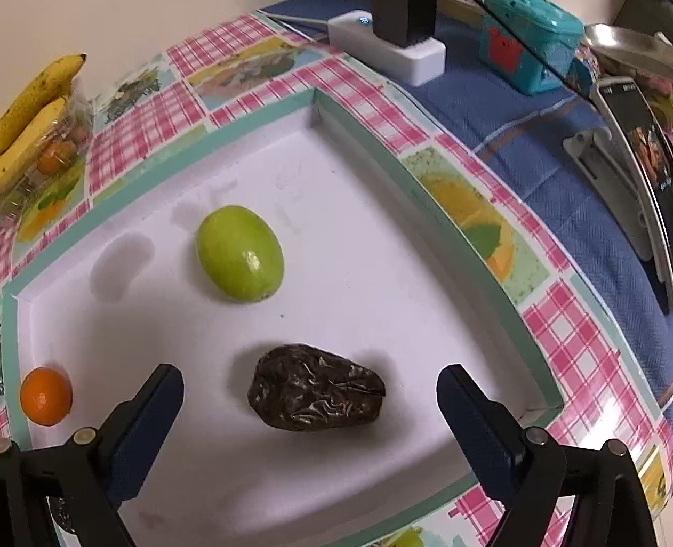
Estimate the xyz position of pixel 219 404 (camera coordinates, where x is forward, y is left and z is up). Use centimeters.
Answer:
(14.6, 5.7, -6.6)

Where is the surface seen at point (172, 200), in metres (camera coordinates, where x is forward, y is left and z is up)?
(0.202, 0.113, 0.051)

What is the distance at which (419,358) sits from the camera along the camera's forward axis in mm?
148

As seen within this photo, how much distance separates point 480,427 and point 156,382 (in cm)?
9.7

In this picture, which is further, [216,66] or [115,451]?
[216,66]

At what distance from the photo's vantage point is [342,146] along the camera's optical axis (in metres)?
0.20

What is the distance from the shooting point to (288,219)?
0.19 m

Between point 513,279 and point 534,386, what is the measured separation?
0.06 meters

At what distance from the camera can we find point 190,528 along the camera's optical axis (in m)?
0.12

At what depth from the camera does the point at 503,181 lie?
0.19 metres

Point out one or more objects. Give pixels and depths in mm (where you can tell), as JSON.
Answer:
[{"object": "green fruit", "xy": [239, 253], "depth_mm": 141}, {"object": "white tray", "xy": [363, 209], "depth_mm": 183}, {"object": "teal box", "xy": [541, 75], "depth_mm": 205}, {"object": "dark wrinkled fruit", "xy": [318, 394], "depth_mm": 124}, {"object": "phone", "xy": [651, 177]}, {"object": "charger", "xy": [395, 39], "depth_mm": 216}]

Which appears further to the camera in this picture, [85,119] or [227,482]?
[85,119]

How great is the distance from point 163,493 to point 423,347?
0.16 metres

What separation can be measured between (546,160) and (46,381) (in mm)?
359

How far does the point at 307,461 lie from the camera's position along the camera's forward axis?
133mm

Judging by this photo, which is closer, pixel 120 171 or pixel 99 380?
pixel 99 380

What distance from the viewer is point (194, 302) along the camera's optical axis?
0.17m

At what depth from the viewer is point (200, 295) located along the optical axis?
171mm
